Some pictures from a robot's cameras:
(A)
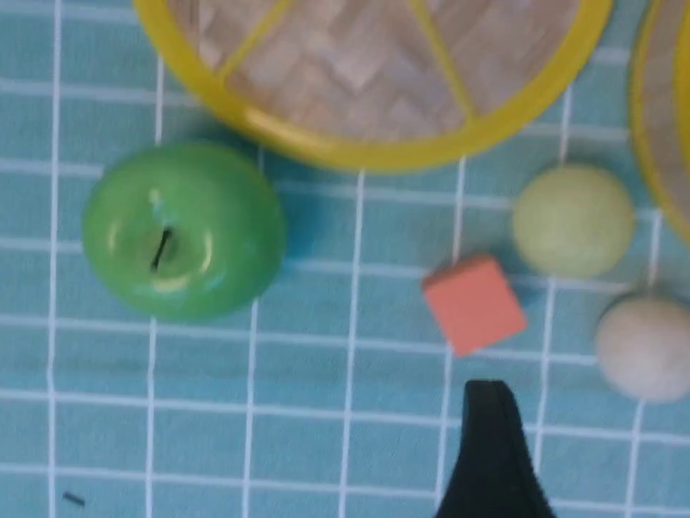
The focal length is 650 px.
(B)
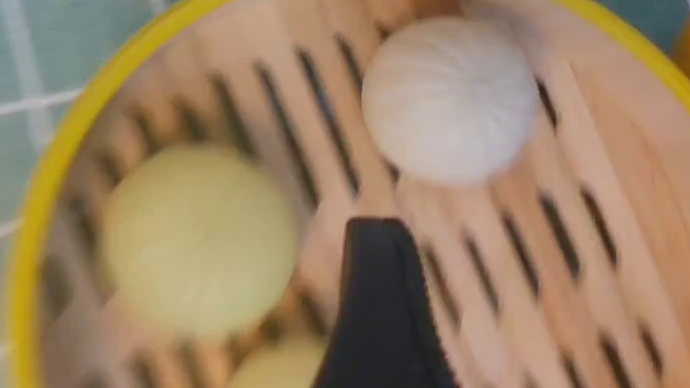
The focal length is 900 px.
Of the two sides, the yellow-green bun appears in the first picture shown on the right.
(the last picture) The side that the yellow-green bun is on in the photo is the left.
